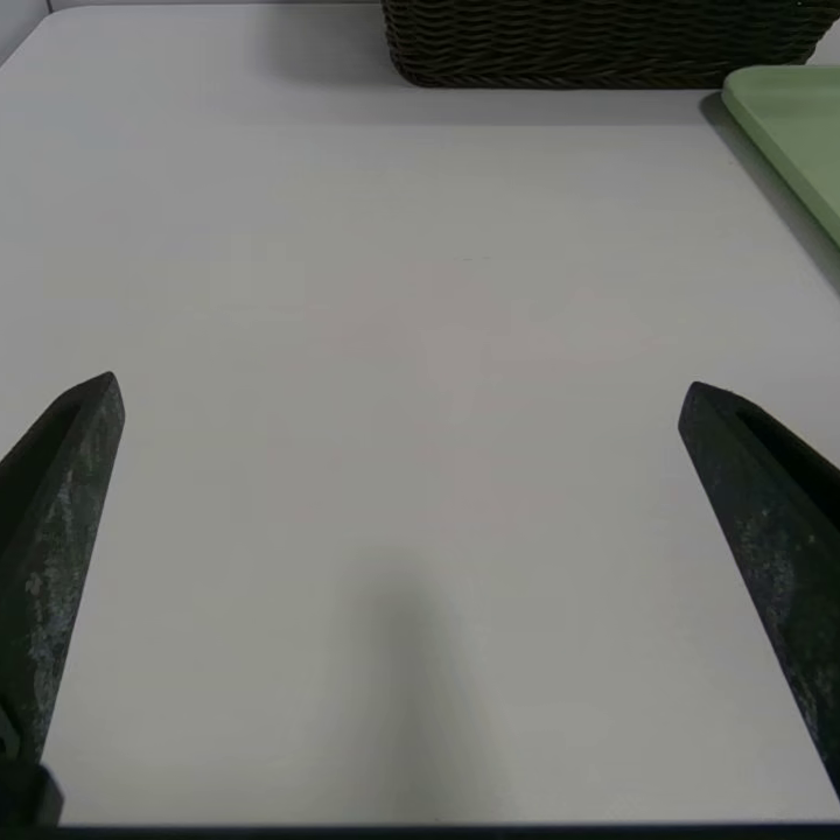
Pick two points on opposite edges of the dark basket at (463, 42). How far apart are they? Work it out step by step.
Actual size ≈ 23.3 cm
Edge pixels: (390, 44), (814, 44)
Size in pixels = 814 − 390 = 424 px
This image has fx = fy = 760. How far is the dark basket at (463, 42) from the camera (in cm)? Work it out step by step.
Distance from the camera = focal length × actual size ÷ size in pixels = 760 × 23.3 ÷ 424 = 41.8 cm
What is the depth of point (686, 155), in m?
0.377
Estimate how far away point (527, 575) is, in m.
0.205
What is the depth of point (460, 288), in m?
0.299
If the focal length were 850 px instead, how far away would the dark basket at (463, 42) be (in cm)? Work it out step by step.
Distance from the camera = focal length × actual size ÷ size in pixels = 850 × 23.3 ÷ 424 = 46.7 cm
